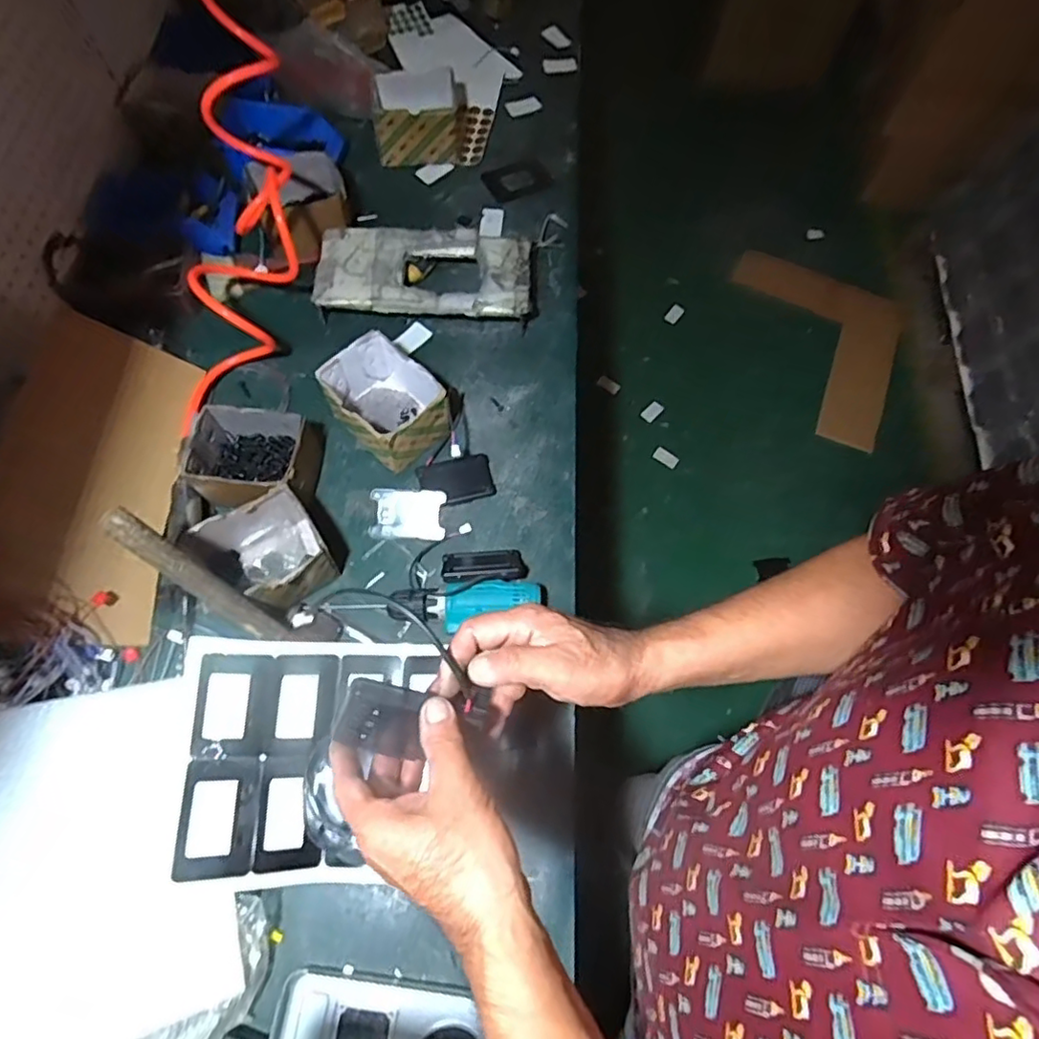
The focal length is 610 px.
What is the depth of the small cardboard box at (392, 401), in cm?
82.9
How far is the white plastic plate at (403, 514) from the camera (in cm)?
81.3
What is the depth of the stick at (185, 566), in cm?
62.6
